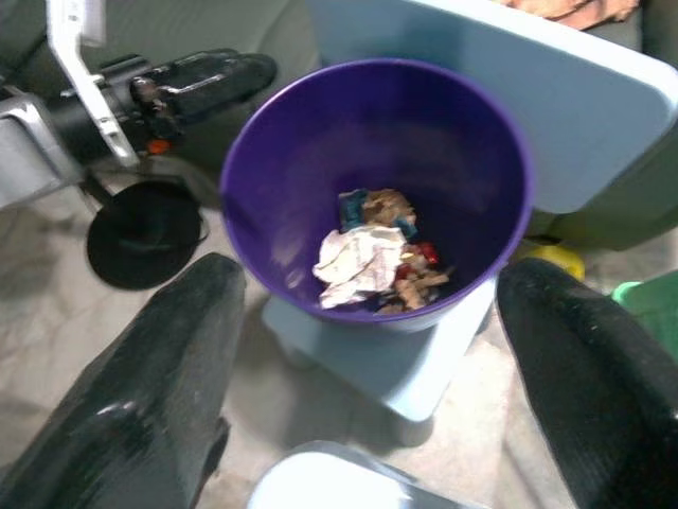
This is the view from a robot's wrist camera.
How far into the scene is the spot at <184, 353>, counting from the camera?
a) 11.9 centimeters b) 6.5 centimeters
b
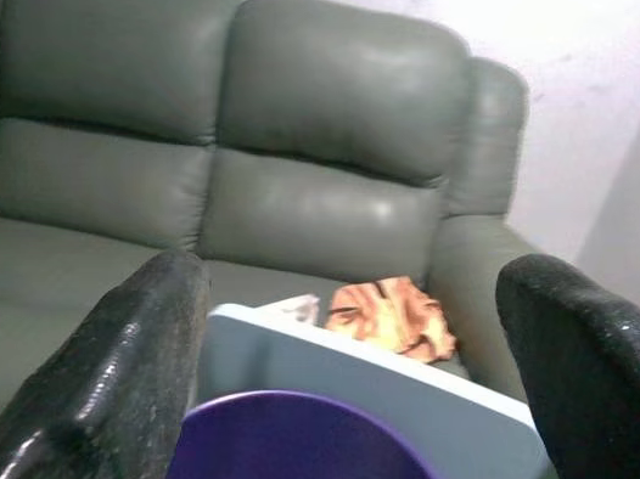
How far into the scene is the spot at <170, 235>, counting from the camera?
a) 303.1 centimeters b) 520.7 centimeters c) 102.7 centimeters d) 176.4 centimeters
c
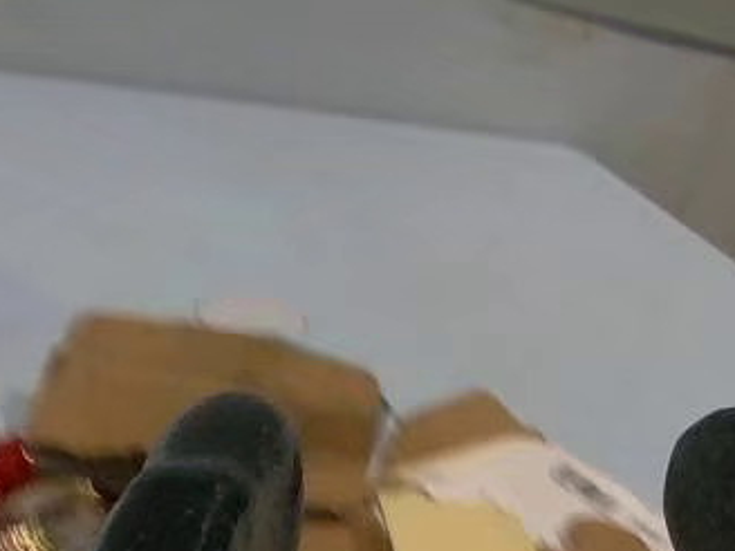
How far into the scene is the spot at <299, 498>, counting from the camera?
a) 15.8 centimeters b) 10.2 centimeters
b
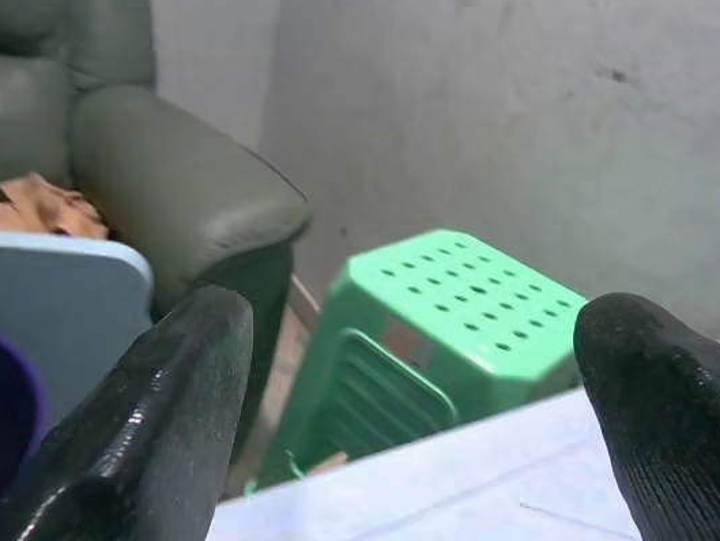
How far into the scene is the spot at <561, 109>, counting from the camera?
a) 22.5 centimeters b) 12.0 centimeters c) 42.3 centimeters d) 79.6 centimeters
d
